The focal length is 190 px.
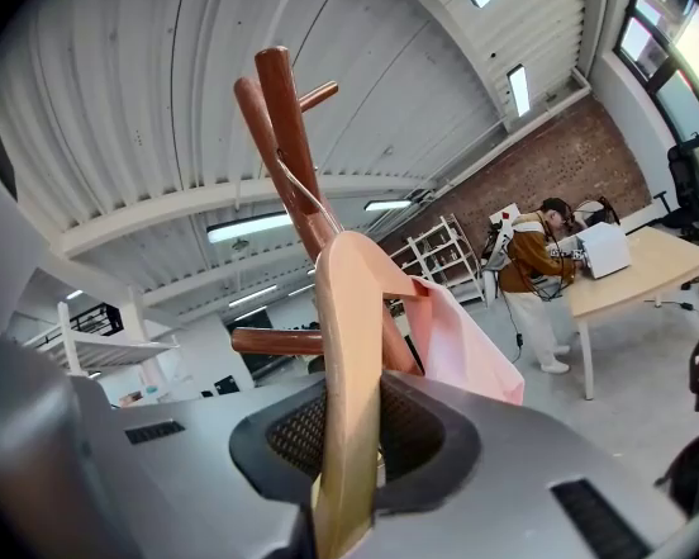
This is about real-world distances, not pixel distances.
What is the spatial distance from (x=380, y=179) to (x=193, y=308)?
183.57 inches

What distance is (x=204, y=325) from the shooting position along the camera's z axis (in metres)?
4.353

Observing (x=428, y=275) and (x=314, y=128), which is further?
(x=428, y=275)

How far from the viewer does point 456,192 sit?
356.4 centimetres

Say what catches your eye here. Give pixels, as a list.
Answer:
- person (540, 260)
- pole (288, 136)

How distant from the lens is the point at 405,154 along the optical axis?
241.4 centimetres

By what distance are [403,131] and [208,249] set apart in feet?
9.697

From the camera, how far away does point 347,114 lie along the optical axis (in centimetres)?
142.2

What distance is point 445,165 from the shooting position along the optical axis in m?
3.073

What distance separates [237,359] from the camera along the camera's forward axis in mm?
4677

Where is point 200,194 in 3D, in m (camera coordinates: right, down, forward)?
(-1.310, -0.732, 1.372)

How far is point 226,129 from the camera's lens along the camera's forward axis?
1049mm

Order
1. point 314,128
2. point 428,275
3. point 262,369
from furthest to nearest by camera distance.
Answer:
point 262,369 → point 428,275 → point 314,128

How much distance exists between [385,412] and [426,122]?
2.818 metres

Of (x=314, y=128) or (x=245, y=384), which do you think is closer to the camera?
(x=314, y=128)

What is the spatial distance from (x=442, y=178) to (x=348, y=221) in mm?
2223

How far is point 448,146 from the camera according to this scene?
2573mm

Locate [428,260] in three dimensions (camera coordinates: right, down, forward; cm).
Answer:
(186.6, -44.5, 430.0)
